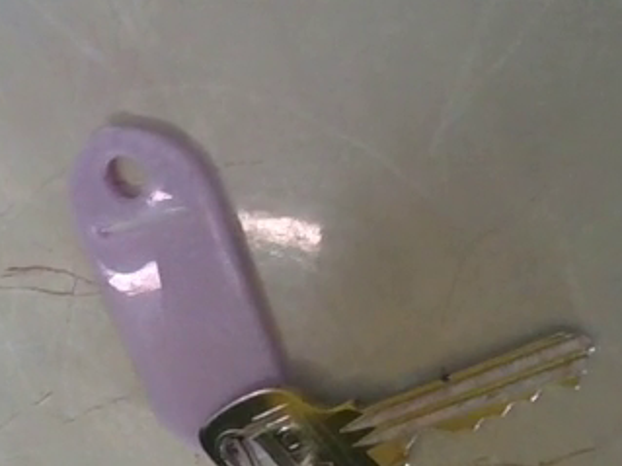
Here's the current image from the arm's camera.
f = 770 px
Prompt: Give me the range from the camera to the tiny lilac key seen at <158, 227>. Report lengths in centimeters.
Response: 10 centimeters

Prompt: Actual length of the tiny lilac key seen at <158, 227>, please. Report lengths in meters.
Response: 0.04 meters

